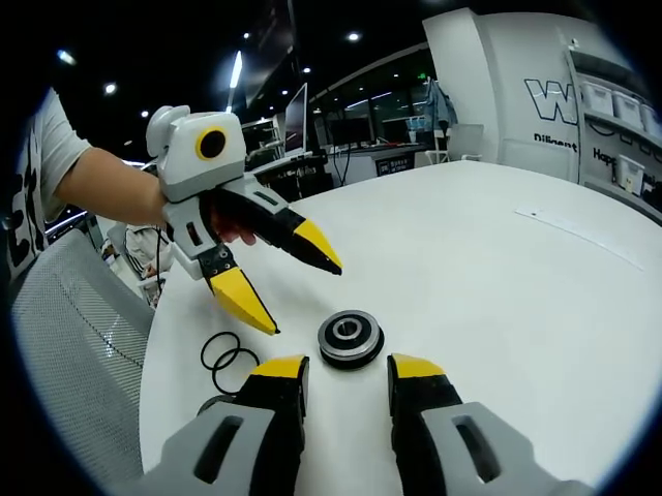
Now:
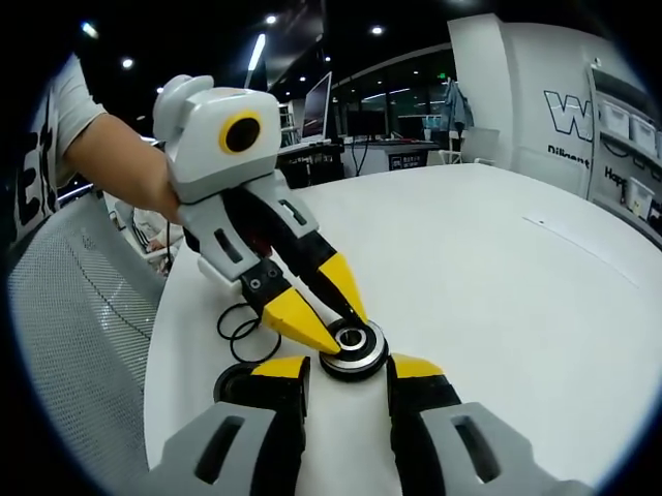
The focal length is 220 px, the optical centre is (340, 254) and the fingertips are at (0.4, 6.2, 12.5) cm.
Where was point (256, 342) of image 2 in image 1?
[237, 372]
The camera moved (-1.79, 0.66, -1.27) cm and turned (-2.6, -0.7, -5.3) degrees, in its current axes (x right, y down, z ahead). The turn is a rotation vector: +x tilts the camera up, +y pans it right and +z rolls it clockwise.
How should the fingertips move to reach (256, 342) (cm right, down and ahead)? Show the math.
In image 1: (237, 372)
Lens distortion: too large to triangulate
Depth ≈ 15.3 cm
Right of the camera ≈ -6.6 cm
Down from the camera ≈ 6.9 cm
Offset = (right, down, depth) - fingertips = (-6.6, 6.9, 15.3) - (0.4, 6.2, 12.5) = (-7.0, 0.7, 2.8) cm
Would closing now pinch that exact spot? no
